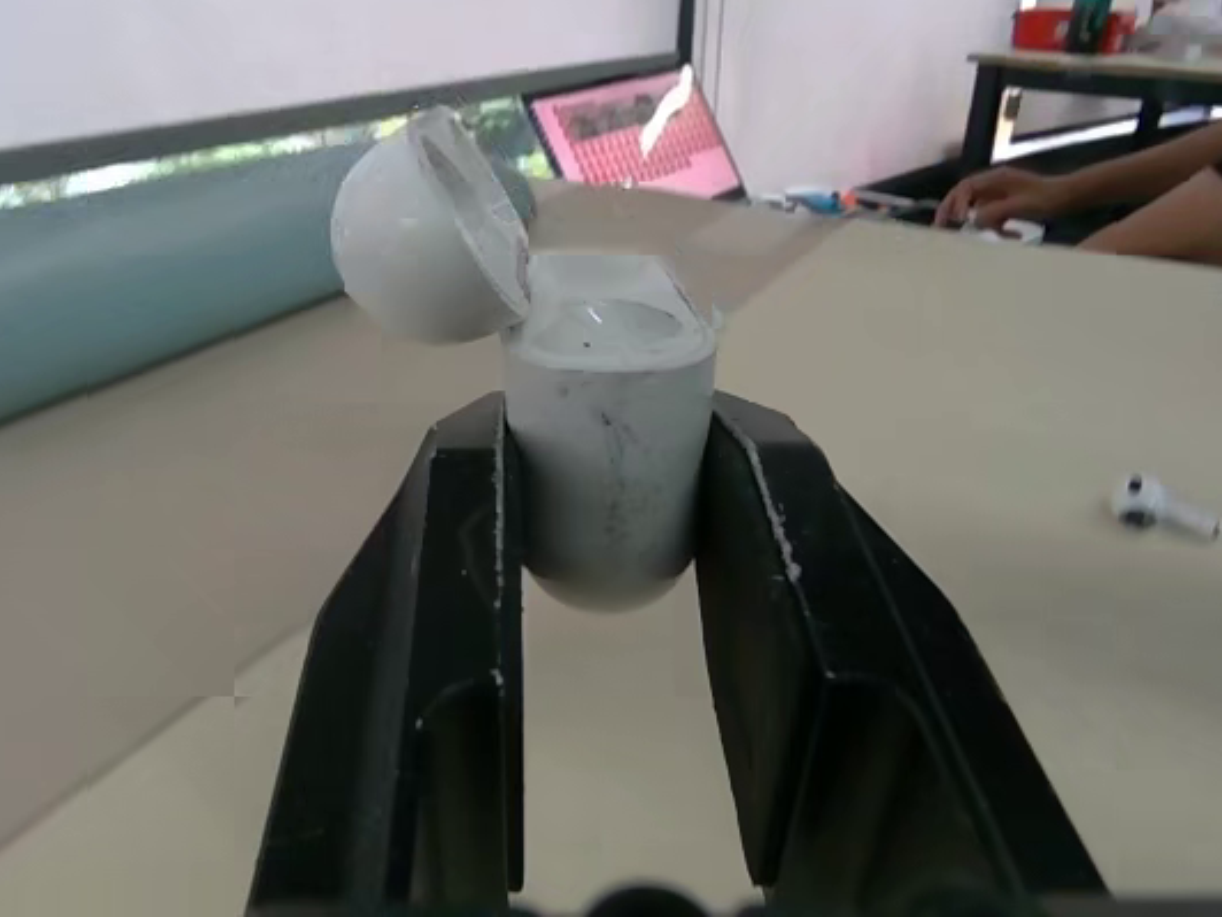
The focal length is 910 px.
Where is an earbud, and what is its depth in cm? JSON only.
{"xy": [1142, 504], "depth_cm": 26.7}
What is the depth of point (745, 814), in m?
0.072
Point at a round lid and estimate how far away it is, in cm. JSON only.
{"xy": [428, 240], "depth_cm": 7.7}
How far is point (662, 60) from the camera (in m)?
1.251
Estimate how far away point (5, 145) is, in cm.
68.5
